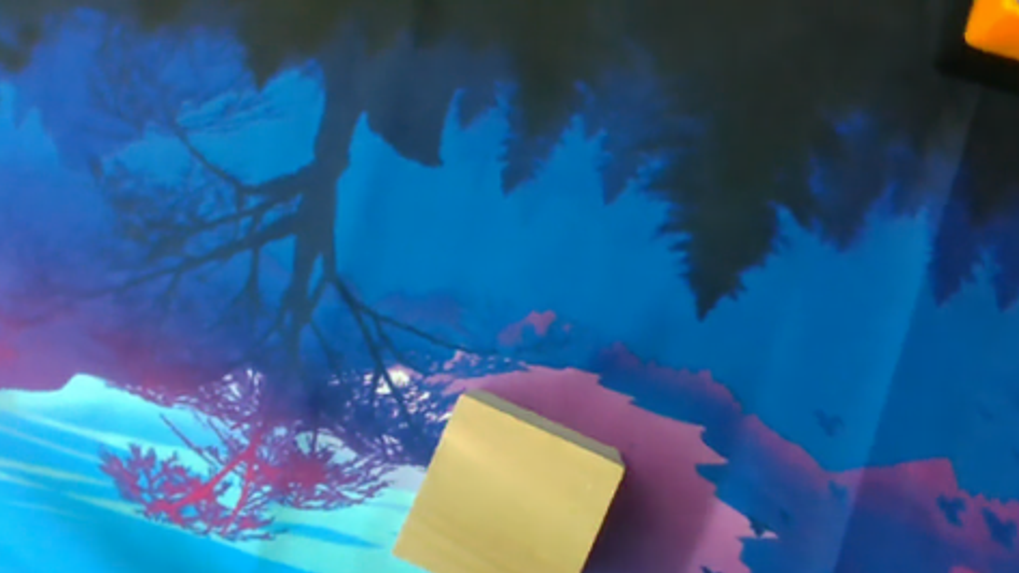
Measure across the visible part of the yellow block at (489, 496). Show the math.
True size ≈ 5.9 cm
Edges: (429, 469), (592, 542)
Size in pixels = √((592 - 429)² + (542 - 469)²) = 179 px
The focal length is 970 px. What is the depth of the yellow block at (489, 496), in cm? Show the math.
Distance from the camera = focal length · true size / size in pixels = 970 · 5.9 / 179 = 32.0 cm
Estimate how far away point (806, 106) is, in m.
0.372
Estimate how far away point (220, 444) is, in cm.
38.1
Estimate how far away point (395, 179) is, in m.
0.378
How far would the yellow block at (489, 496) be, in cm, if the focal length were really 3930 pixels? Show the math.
Distance from the camera = focal length · true size / size in pixels = 3930 · 5.9 / 179 = 129.5 cm
